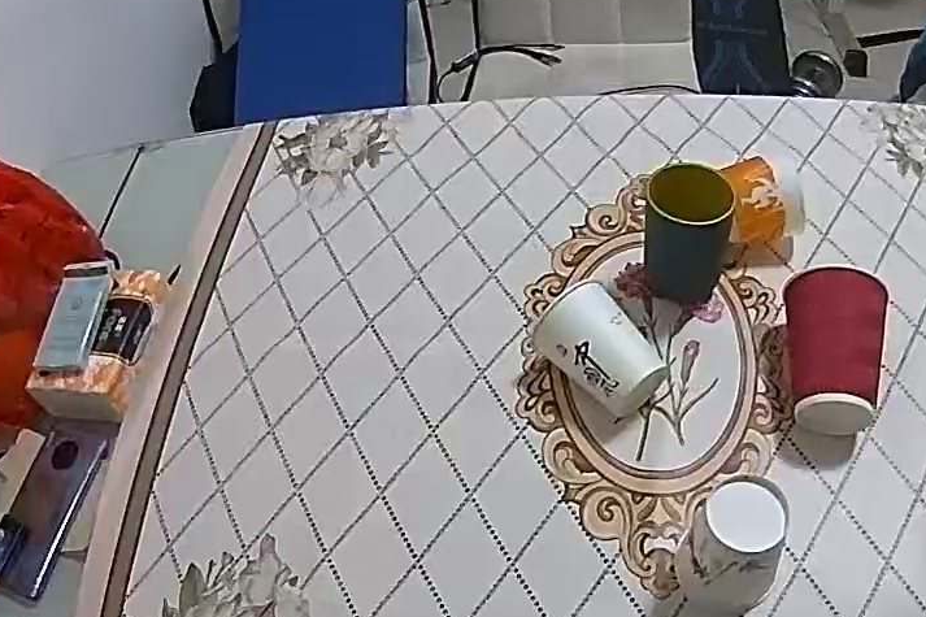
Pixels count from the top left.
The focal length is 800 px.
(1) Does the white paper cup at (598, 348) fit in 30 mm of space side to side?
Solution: No.
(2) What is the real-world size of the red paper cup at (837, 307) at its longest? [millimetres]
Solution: 125 mm.
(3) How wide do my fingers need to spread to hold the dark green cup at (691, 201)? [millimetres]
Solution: 65 mm.
